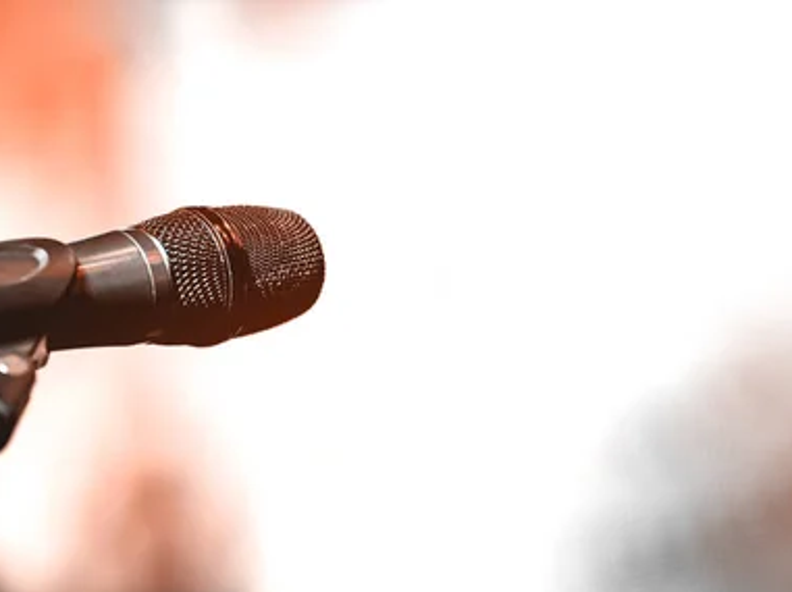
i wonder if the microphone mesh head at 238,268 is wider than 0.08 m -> No
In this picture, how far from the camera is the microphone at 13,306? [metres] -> Looks like 0.632 m.
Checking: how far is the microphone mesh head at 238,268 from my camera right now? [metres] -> It's about 0.730 m away.
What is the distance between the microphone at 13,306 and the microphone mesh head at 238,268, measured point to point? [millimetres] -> approx 126 mm
